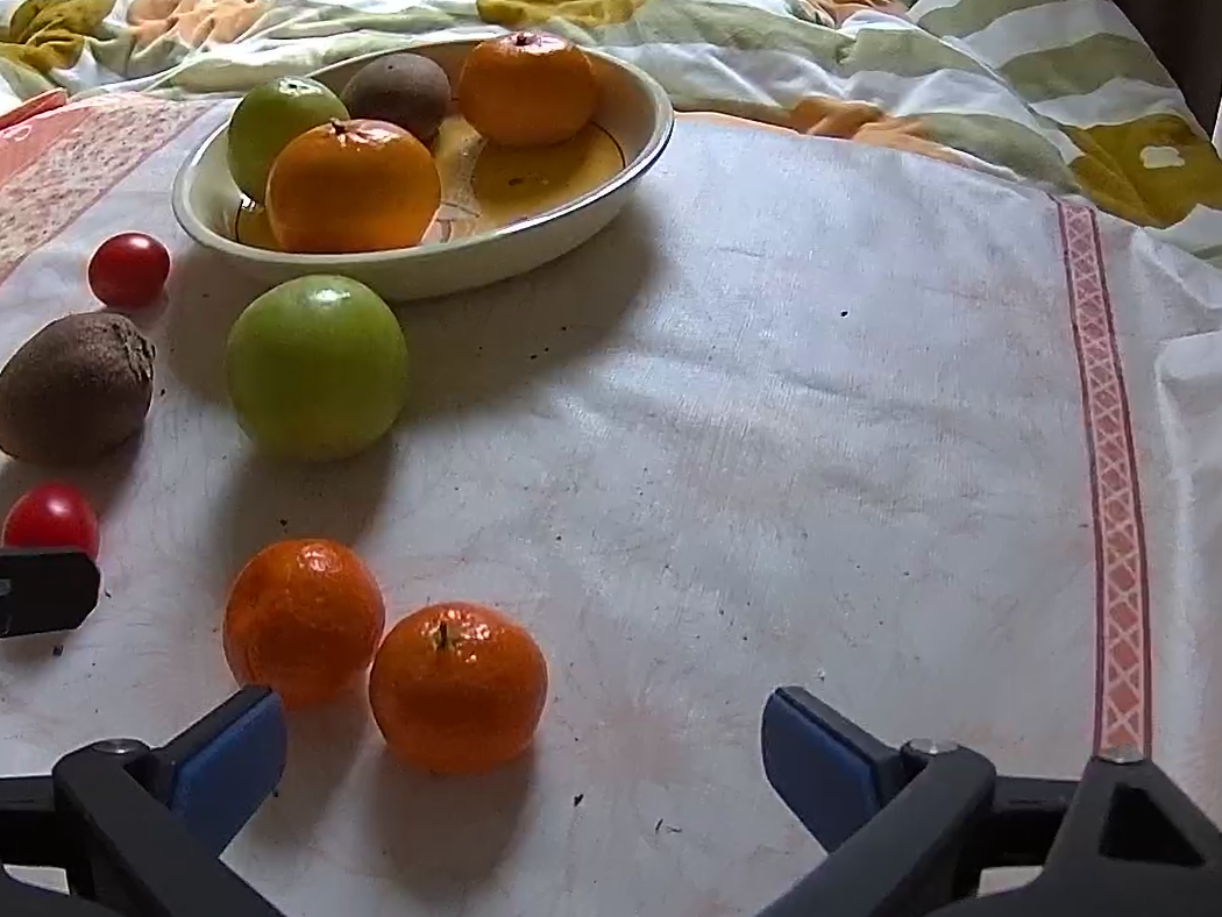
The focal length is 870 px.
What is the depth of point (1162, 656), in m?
0.177
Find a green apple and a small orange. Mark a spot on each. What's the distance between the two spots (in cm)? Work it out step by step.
Green apple: pixel (314, 353), depth ≈ 22.5 cm
Small orange: pixel (353, 184), depth ≈ 27.1 cm
Difference across the image ≈ 6.5 cm
Depth difference = 27.1 - 22.5 = 4.6 cm
Total distance = √(difference across the image² + depth difference²) = √(6.5² + 4.6²) = 8.0 cm
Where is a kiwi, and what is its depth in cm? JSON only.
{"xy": [69, 399], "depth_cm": 24.3}
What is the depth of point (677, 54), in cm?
78.9
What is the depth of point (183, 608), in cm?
22.4
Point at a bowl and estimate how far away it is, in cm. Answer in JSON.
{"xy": [631, 111], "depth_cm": 33.8}
